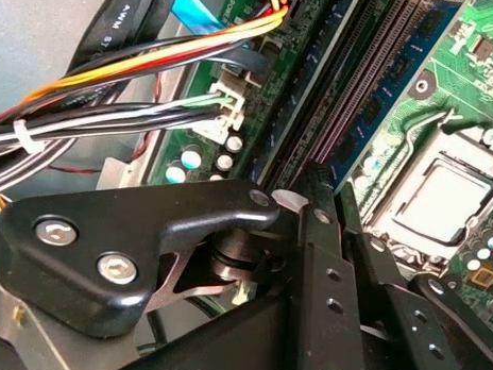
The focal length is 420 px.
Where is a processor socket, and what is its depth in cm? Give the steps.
Position in the image: (456, 181)
Endpoints: (404, 246), (483, 145)
Size in pixels = √((483 − 404)² + (246 − 145)²) = 128 px
True size ≈ 5.5 cm
Depth = focal length × true size / size in pixels = 420 × 5.5 / 128 = 18.0 cm
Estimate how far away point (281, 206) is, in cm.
12.8
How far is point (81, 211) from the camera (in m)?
0.080
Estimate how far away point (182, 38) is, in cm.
11.0
